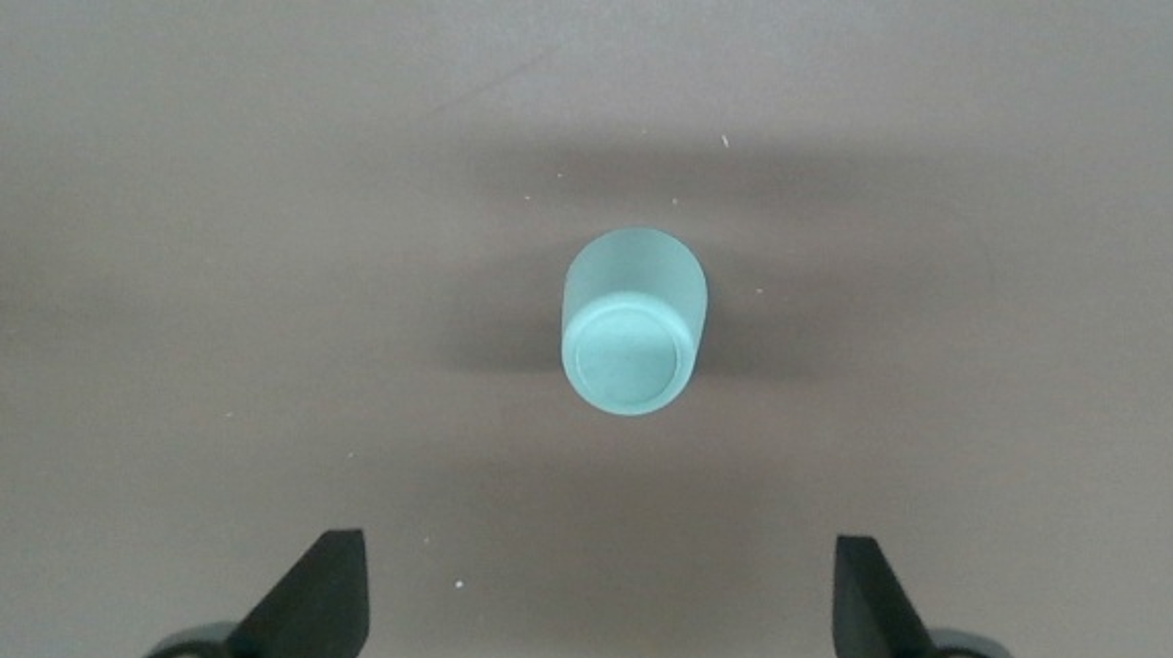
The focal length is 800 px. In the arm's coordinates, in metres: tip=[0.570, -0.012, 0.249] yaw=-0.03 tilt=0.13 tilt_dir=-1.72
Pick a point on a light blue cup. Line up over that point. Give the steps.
Light blue cup: pixel (636, 283)
Where the gripper would land: (636, 311)
Offset right in the image ≈ -0.001 m
Offset up in the image ≈ 0.007 m
Image right, in the arm's axes = (cos(yaw), sin(yaw)) = (cos(-0.03), sin(-0.03)) = (1.000, -0.030)
Image up, in the arm's axes = (-sin(yaw), cos(yaw)) = (0.030, 1.000)
Move = offset right × image right + offset up × image up = -0.001 × (1.000, -0.030) + 0.007 × (0.030, 1.000) = (-0.001, 0.007) m
Target = tip + move = (0.570, -0.012) + (-0.001, 0.007) = (0.569, -0.005) m
Distance to move = √((-0.001)² + 0.007²) = 0.007 m
Lined up before moving (within 0.02 m)? 0.007 < 0.02, so yes
